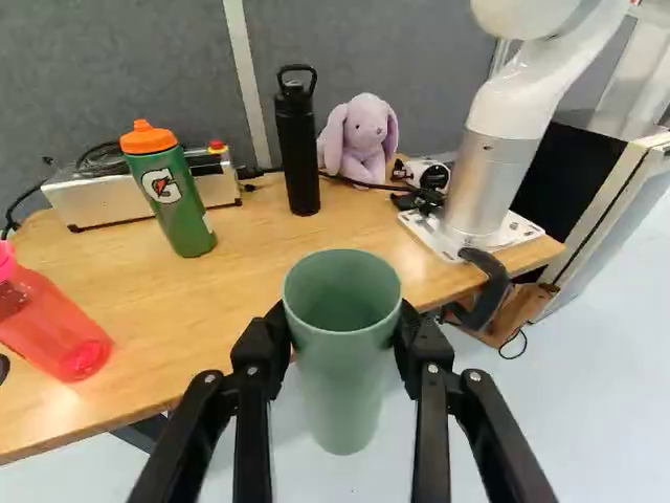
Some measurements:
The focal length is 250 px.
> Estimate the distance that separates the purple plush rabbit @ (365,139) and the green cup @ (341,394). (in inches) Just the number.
22.8
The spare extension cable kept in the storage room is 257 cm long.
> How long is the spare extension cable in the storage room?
257 cm
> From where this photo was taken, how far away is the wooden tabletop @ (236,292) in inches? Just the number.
15.5
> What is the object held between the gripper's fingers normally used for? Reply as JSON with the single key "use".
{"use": "holding drinks"}
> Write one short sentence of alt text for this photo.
A black gripper holds a green cup in front of a wooden table with bottles and a plush rabbit on it.
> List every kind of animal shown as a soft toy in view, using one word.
Rabbit
